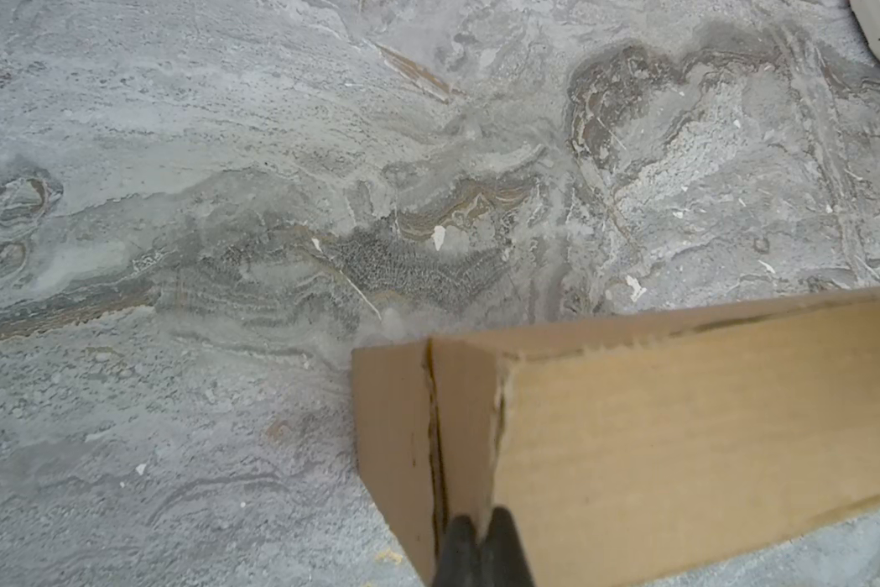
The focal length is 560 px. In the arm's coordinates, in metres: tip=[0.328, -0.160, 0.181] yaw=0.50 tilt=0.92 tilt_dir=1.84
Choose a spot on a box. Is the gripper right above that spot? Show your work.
Box: at (672, 438)
Where the gripper would land: (358, 516)
Error right in the image ≈ 0.051 m
Error up in the image ≈ 0.019 m
Image right, in the arm's axes = (cos(yaw), sin(yaw)) = (cos(0.50), sin(0.50)) = (0.878, 0.479)
Image up, in the arm's axes = (-sin(yaw), cos(yaw)) = (-0.479, 0.878)
Move = error right × image right + error up × image up = 0.051 × (0.878, 0.479) + 0.019 × (-0.479, 0.878) = (0.036, 0.041) m
New position = tip + move = (0.328, -0.160) + (0.036, 0.041) = (0.364, -0.119) m
Length of the move = √(0.036² + 0.041²) = 0.055 m
Lined up (within 0.02 m)? 0.055 ≥ 0.02, so no
